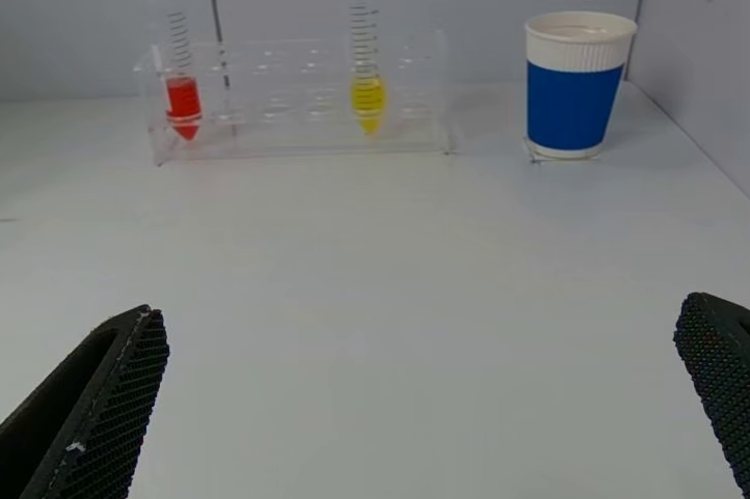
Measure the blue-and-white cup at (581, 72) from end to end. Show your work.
Actual size ≈ 11.1 cm
Edges: (581, 11), (581, 157)
Size in the image = 157 - 11 = 146 px
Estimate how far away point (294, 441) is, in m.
0.296
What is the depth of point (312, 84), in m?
0.673
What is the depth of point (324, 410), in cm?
31.1
